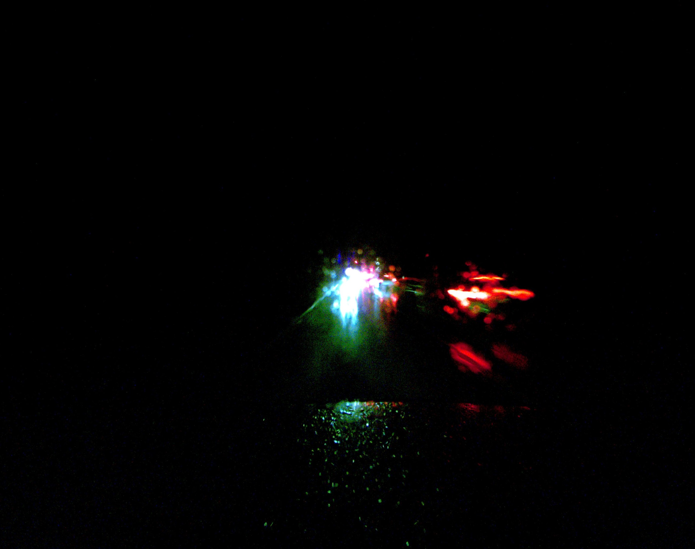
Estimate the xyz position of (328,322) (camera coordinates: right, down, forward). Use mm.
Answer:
(-701, 1567, 8396)

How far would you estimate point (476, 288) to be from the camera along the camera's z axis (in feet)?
19.8

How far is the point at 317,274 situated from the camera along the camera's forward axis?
125 feet

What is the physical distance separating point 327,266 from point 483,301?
1989 inches

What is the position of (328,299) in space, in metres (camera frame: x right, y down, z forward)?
(-1.37, 1.50, 16.09)

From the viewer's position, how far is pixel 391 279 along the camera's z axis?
74.3 ft

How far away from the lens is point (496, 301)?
5.76 m

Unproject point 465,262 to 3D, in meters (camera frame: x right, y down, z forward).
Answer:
(25.76, -3.36, 54.11)

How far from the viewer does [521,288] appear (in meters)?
5.77

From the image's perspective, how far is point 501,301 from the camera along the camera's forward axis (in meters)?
5.67

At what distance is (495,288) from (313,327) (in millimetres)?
5117

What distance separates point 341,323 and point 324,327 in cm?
55

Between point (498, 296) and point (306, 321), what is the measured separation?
606 centimetres

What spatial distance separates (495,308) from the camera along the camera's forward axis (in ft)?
19.3

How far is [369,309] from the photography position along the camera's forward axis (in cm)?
1076

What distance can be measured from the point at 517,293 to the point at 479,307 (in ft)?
3.06

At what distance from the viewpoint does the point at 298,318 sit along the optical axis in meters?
9.01
